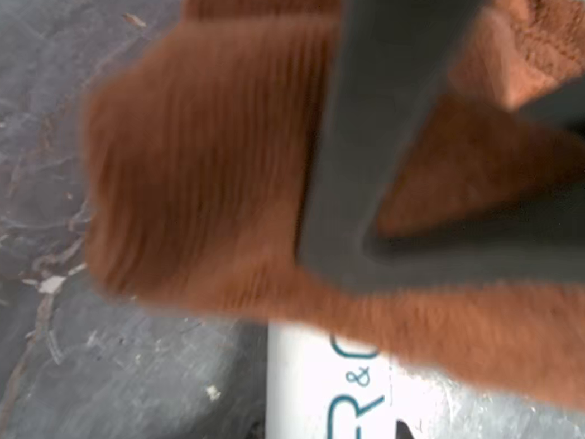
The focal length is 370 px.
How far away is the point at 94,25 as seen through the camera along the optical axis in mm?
120

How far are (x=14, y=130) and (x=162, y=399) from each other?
0.08 metres

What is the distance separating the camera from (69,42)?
0.384 ft

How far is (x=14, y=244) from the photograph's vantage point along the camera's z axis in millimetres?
100

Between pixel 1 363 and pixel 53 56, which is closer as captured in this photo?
pixel 1 363

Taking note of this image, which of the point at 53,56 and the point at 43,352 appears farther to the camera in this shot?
the point at 53,56

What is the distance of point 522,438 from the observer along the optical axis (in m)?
0.11

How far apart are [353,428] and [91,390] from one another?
6.5cm

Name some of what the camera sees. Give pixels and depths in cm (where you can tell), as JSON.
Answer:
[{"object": "white toothpaste tube", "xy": [326, 437], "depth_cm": 7.1}, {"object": "brown cloth", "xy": [204, 165]}]

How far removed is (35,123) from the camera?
109 millimetres

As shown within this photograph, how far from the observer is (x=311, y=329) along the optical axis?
79 millimetres

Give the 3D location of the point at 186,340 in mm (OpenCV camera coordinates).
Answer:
(-28, 30, 101)

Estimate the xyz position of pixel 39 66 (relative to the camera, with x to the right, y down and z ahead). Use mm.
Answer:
(-70, -40, 114)

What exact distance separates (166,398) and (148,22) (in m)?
0.10

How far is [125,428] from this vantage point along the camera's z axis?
0.305ft

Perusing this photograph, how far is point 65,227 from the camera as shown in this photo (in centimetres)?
10.3

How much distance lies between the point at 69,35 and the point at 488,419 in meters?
0.17
